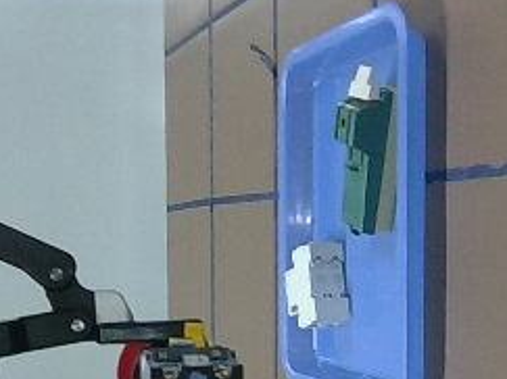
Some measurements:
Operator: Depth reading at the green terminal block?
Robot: That's 795 mm.
